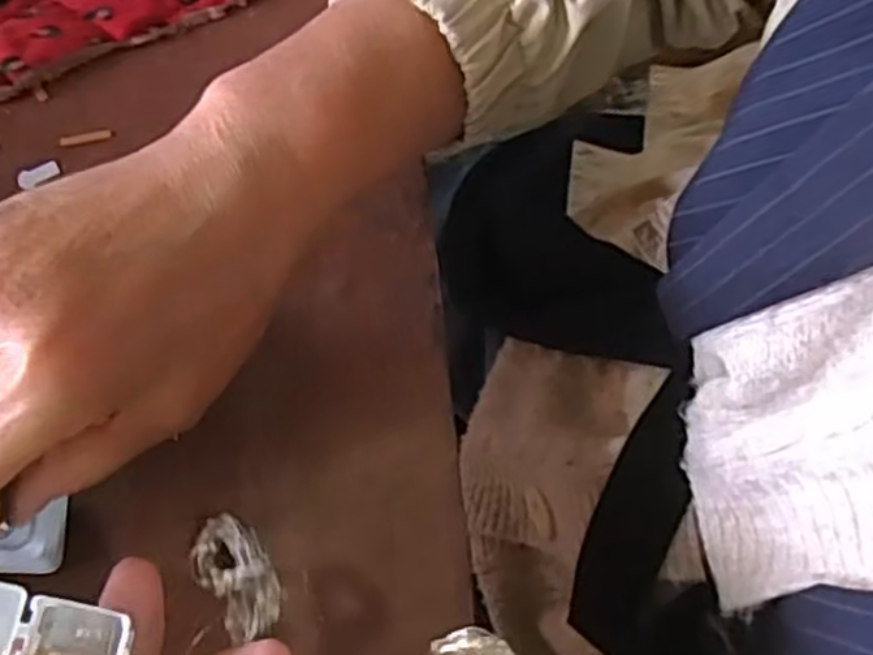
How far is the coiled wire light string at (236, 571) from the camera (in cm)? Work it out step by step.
Edge pixels: (206, 519), (270, 634)
Actual size ≈ 4.2 cm
Size in pixels = √((270 − 206)² + (634 − 519)²) = 132 px
Focal length ≈ 900 px
Distance = focal length × actual size ÷ size in pixels = 900 × 4.2 ÷ 132 = 28.6 cm
